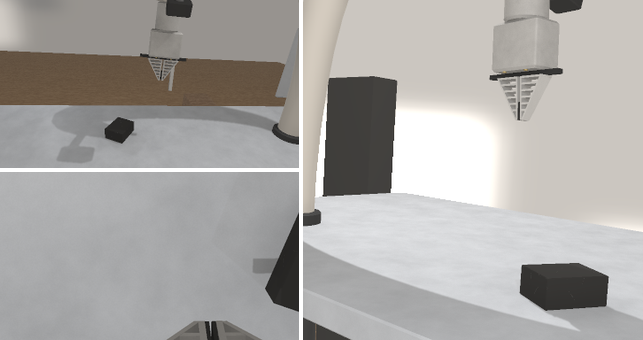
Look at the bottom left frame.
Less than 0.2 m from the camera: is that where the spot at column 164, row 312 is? No.
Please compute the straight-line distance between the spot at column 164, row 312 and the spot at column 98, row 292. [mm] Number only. 56
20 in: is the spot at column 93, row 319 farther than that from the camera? No.
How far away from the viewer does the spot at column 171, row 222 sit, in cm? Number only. 34.6
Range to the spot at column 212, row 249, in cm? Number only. 35.1
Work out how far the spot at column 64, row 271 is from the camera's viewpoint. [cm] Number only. 36.0
